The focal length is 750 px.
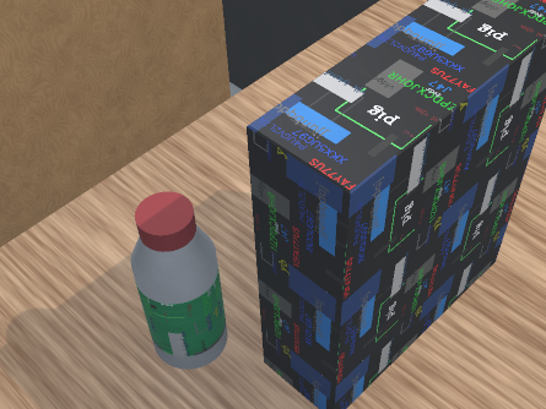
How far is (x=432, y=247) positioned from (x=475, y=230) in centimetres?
5.2

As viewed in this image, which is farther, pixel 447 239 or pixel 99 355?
pixel 99 355

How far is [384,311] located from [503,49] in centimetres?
14.0

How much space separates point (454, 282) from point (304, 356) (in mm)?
111

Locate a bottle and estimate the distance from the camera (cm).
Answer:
(178, 282), 39.1 cm

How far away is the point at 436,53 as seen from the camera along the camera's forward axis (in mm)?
341

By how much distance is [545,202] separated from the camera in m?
0.536

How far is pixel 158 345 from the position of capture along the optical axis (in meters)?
0.444

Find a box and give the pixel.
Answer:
(396, 180)

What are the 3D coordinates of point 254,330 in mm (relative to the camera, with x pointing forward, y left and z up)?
(470, 12, -79)

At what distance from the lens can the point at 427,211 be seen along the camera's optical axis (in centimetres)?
35.6

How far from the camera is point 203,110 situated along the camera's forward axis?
1052 millimetres

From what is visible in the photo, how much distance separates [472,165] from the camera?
36.9 centimetres

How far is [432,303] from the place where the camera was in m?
0.444

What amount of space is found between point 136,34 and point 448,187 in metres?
0.616

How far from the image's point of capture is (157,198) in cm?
38.9

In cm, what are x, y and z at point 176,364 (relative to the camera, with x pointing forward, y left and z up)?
(45.0, 5.9, -9.7)
